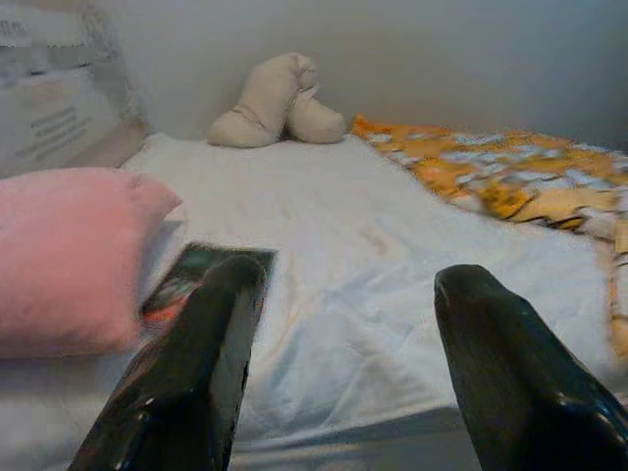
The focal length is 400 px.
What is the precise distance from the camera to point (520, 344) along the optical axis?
2.62 inches

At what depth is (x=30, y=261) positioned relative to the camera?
394 mm

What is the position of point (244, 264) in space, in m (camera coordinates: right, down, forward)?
(-0.018, 0.007, 0.098)

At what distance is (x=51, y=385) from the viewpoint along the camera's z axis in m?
0.402

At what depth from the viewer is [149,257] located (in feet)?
1.979

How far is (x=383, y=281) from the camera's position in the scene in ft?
1.877

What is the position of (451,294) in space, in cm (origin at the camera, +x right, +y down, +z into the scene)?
(3.1, 1.4, 9.2)

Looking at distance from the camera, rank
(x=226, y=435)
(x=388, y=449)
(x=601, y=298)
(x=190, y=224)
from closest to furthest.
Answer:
(x=226, y=435)
(x=388, y=449)
(x=601, y=298)
(x=190, y=224)

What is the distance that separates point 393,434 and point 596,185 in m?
0.857

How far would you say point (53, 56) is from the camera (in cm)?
94.4

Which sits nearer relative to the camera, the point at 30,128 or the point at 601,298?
the point at 601,298

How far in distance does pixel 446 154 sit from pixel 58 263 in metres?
1.105

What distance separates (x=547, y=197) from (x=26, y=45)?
1.114m

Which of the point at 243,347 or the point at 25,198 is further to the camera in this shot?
the point at 25,198

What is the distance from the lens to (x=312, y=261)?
2.030 feet

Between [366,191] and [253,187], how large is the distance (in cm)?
26.3

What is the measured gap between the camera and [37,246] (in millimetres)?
411

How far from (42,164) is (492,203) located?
3.006 ft

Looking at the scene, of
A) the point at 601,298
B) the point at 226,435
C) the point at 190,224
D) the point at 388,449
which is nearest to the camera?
the point at 226,435

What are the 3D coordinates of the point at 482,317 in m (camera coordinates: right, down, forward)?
(0.032, 0.016, 0.078)

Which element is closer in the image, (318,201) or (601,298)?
(601,298)

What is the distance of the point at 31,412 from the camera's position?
38.6 centimetres

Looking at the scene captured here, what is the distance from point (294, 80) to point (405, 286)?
3.379 ft
